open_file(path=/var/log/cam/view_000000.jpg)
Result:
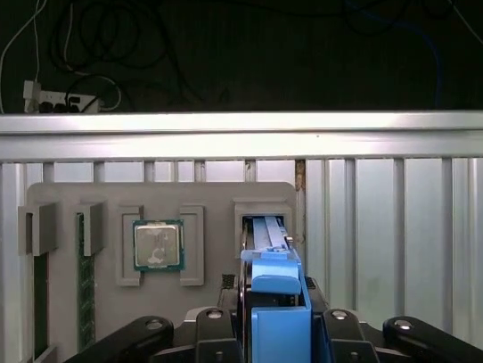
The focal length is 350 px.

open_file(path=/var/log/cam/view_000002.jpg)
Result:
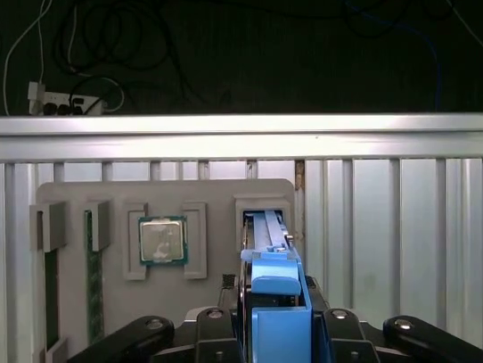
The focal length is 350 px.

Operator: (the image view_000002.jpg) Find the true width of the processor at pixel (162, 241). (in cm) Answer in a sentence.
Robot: The true width of the processor at pixel (162, 241) is 3.6 cm.
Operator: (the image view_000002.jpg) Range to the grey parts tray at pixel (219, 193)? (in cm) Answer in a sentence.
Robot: From the lens, the grey parts tray at pixel (219, 193) is about 28.6 cm away.
